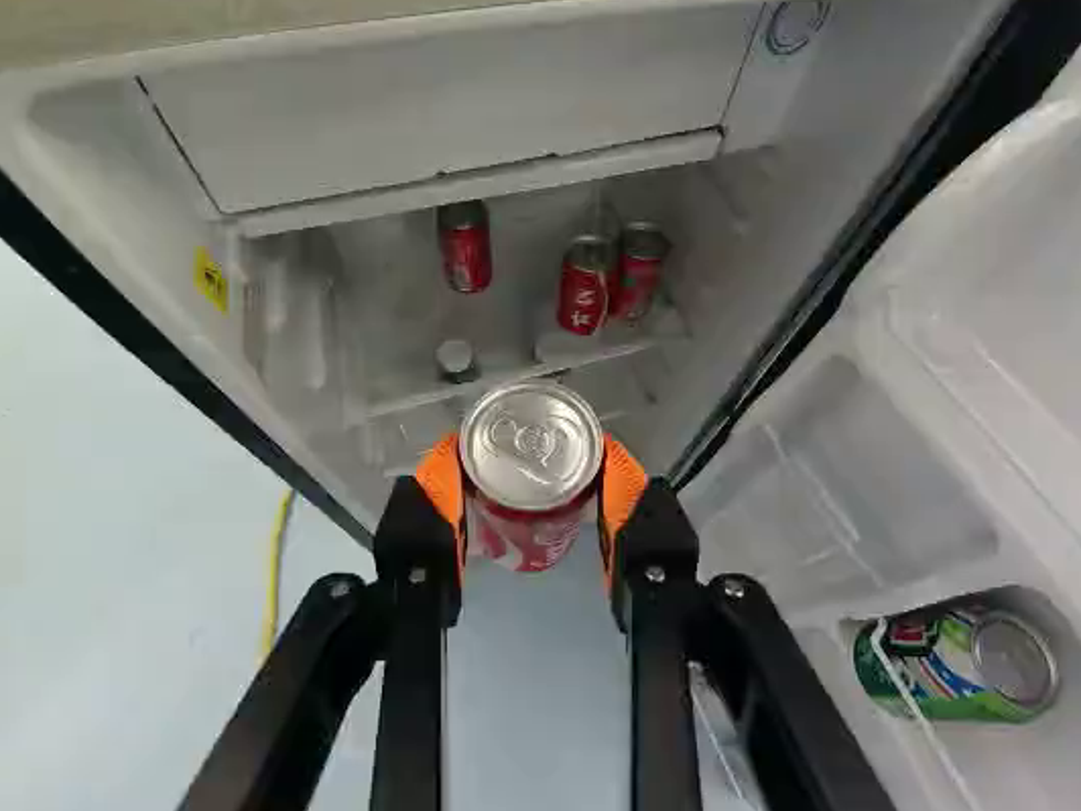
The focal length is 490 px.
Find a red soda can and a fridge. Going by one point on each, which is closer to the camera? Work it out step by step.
Red soda can: pixel (584, 277), depth ≈ 49.1 cm
Fridge: pixel (872, 94), depth ≈ 28.2 cm
Compare the depths: 28.2 < 49.1
Closer: fridge
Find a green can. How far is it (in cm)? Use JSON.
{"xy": [972, 663], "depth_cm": 27.5}
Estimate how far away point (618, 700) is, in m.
0.712
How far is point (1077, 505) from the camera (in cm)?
22.2
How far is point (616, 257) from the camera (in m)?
0.506
